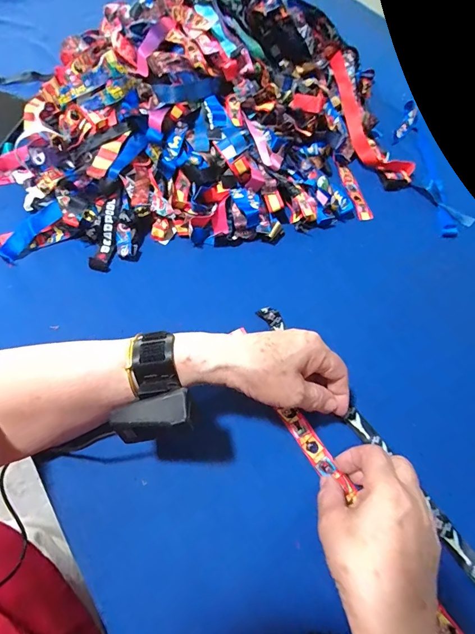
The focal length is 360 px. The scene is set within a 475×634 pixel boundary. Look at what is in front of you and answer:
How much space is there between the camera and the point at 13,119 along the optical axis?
21.20 inches

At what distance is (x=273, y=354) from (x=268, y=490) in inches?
5.62

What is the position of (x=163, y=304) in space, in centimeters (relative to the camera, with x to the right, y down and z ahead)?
(-10.4, -1.8, 50.6)

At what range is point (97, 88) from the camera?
0.485 meters

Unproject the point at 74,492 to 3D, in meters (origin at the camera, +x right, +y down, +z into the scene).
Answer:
(-0.152, 0.163, 0.335)

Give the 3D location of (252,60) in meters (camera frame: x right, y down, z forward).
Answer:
(0.022, -0.361, 0.508)

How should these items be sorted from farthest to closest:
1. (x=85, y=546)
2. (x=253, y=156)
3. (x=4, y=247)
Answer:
(x=253, y=156), (x=4, y=247), (x=85, y=546)

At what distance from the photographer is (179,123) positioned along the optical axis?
474mm

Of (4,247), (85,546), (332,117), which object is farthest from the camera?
(332,117)

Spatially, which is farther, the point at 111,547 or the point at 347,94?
the point at 347,94

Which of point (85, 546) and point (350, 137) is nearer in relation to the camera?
point (85, 546)

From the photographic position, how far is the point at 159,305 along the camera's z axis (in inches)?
19.94

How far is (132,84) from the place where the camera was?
0.482 metres

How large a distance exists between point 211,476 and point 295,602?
121 millimetres

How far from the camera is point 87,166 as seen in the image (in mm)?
469

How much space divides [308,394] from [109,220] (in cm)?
31.8

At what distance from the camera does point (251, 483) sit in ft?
1.144

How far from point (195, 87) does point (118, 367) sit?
380 mm

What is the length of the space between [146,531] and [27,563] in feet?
0.430

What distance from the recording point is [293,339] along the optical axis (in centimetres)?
31.0

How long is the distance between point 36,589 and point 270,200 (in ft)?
1.616

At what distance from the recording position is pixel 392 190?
0.560m

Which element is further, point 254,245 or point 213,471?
point 254,245
